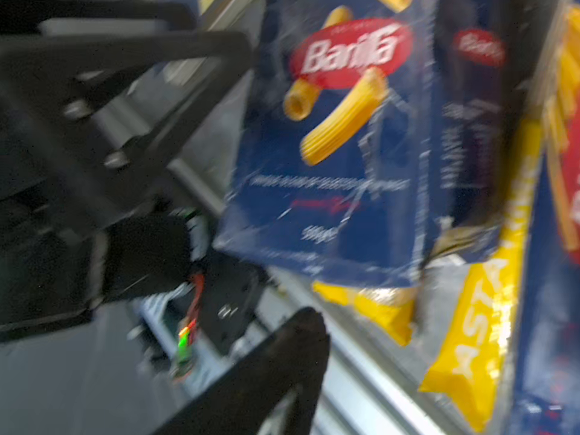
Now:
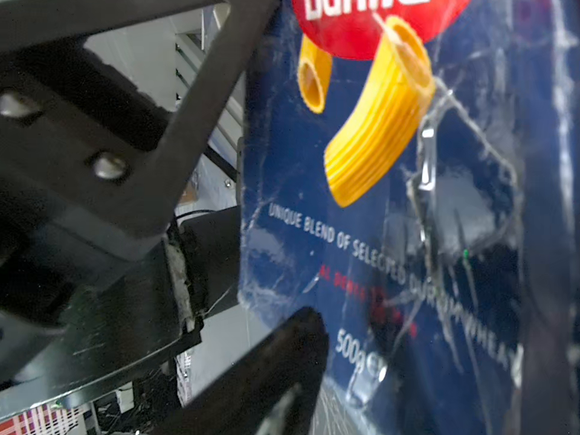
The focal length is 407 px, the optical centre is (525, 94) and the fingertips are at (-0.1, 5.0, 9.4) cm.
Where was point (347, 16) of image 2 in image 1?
[340, 69]
